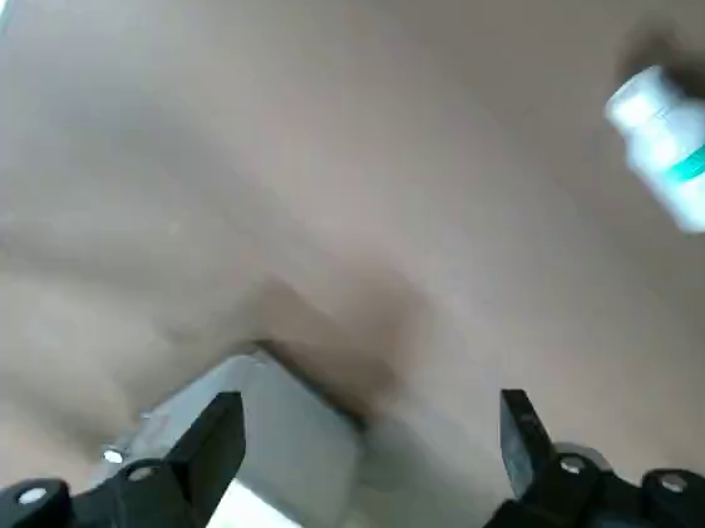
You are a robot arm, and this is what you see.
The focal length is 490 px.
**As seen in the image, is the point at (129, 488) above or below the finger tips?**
below

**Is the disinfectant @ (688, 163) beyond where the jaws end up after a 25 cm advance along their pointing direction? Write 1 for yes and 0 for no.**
0

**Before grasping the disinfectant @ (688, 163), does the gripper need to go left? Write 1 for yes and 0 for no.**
0

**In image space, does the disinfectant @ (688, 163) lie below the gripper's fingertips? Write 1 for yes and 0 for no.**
0

